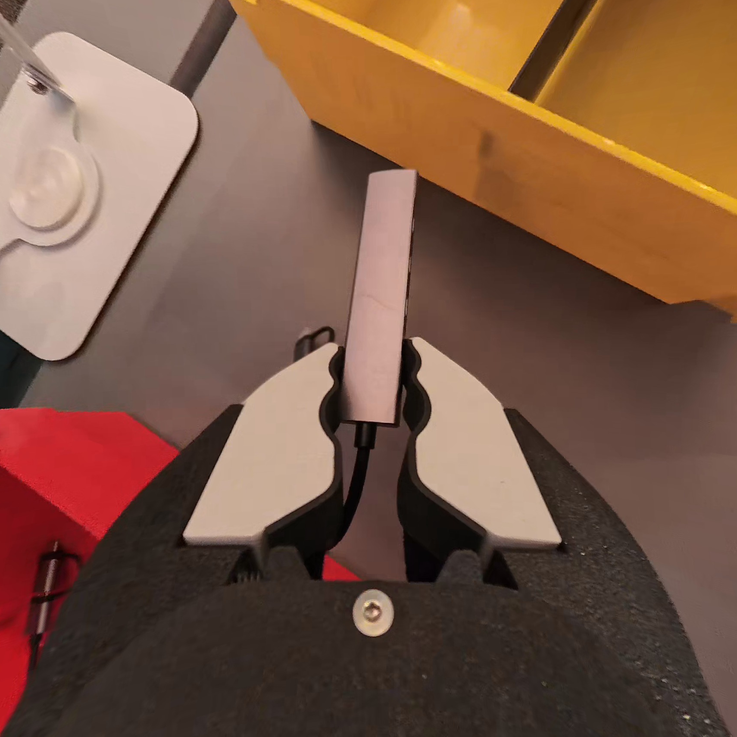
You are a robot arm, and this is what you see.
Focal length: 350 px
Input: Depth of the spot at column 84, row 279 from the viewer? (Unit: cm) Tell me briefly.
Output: Maybe 26.9 cm.
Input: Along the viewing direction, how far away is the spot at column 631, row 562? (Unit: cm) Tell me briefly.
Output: Approximately 5.9 cm.
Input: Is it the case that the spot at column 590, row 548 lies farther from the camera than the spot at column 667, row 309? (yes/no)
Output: no
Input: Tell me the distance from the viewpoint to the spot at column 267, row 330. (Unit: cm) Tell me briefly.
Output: 24.7 cm.
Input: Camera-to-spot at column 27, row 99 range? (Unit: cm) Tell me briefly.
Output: Estimated at 28.2 cm.
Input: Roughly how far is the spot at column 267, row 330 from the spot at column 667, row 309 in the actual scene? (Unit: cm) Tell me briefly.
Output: 25.4 cm or so.
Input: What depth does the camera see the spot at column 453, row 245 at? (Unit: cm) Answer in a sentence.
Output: It's 22.6 cm away.
